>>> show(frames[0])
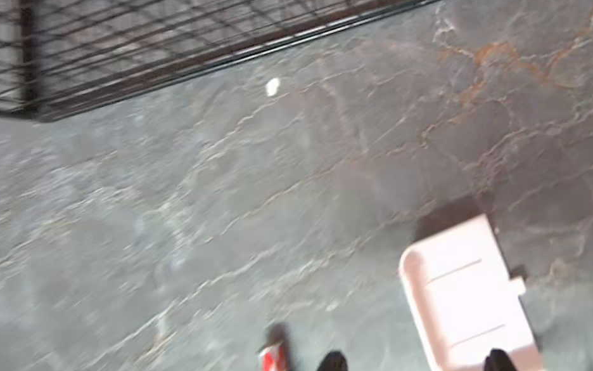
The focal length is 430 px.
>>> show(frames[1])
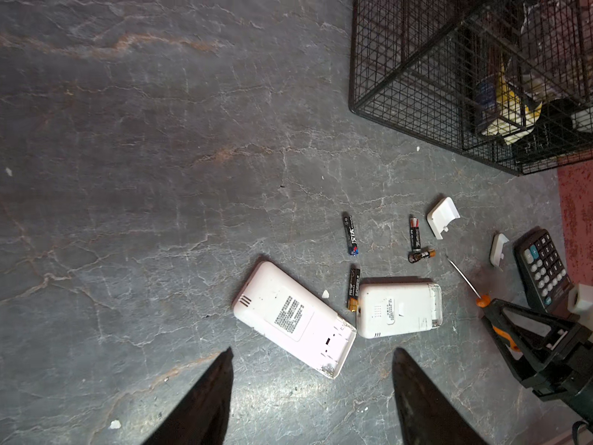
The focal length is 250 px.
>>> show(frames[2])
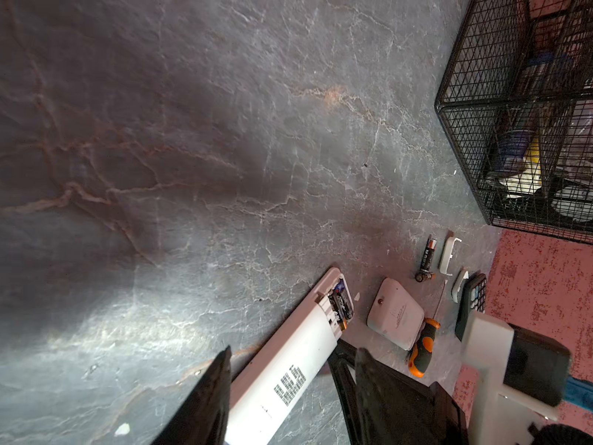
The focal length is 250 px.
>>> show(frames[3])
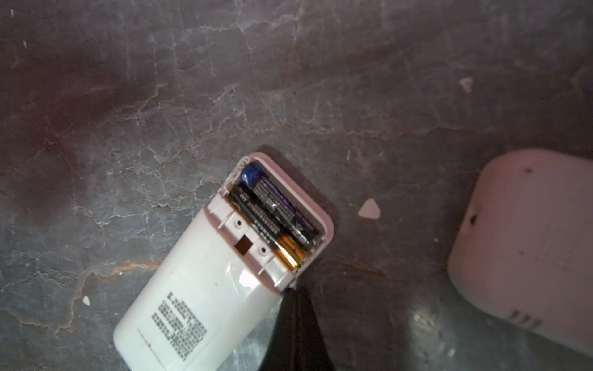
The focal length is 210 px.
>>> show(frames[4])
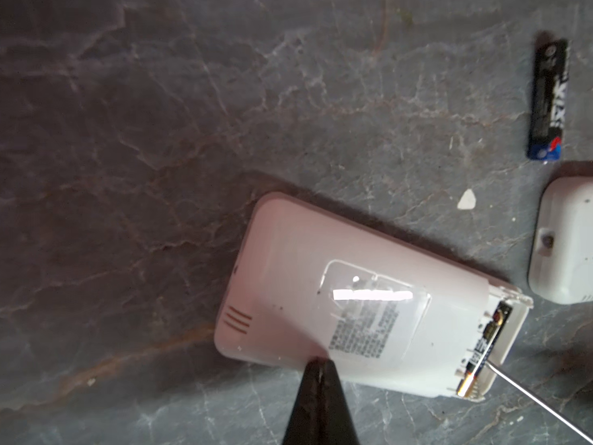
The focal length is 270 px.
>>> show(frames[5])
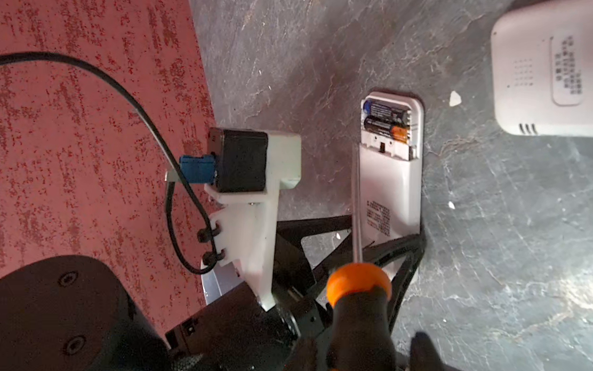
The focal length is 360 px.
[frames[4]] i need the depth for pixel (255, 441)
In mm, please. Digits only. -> 115
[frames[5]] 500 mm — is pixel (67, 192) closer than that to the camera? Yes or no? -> No
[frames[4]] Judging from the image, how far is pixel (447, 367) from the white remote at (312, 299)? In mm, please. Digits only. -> 65
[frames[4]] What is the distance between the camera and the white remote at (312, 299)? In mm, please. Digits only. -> 89
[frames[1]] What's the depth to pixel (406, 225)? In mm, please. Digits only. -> 327
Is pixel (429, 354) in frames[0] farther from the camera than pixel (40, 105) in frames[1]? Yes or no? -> No
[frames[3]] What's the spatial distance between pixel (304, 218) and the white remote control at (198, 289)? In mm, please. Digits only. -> 59
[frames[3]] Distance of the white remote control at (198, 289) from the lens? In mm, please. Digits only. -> 97
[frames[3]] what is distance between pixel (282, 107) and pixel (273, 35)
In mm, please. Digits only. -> 34
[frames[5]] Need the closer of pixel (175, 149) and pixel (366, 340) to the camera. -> pixel (366, 340)
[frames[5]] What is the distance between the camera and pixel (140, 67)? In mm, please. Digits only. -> 674
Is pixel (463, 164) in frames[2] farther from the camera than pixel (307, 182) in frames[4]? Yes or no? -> Yes
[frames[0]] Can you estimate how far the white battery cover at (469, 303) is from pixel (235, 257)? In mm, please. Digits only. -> 99
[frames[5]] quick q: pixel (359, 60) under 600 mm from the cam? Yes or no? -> Yes
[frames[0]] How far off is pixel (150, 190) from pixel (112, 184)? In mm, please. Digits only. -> 20
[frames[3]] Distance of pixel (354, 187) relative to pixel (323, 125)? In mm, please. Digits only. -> 30
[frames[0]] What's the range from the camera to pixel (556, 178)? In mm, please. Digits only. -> 145
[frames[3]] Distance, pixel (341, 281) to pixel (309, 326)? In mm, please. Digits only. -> 29
